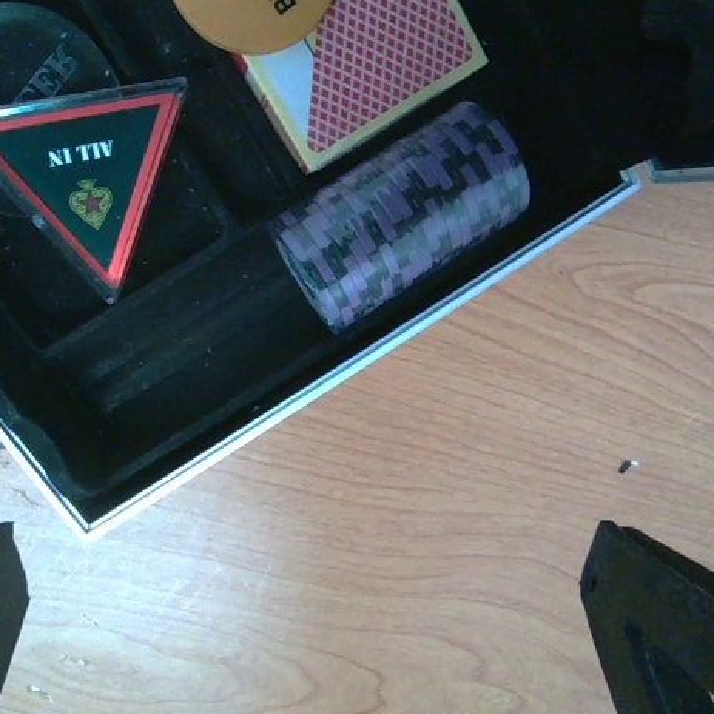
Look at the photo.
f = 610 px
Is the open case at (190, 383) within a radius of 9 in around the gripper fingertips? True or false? True
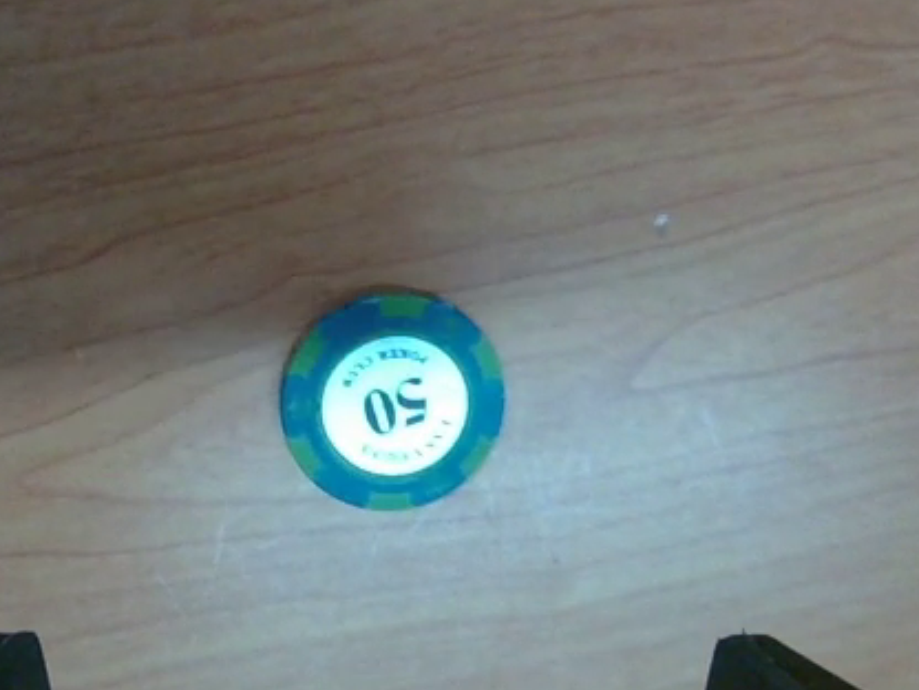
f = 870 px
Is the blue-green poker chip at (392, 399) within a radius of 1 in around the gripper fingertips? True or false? False
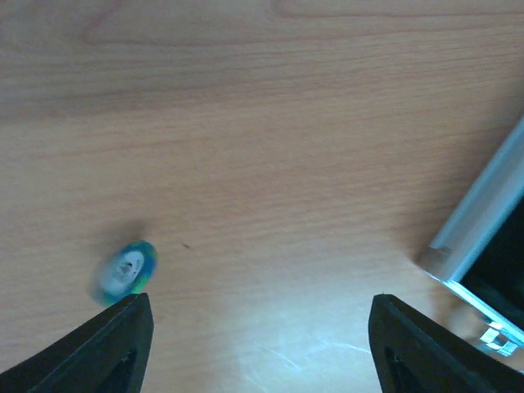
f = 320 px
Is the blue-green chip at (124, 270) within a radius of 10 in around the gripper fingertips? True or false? True
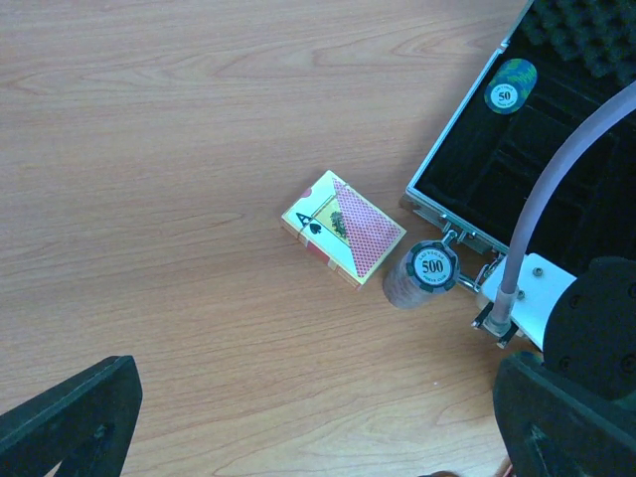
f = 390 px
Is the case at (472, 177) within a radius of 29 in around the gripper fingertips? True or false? True
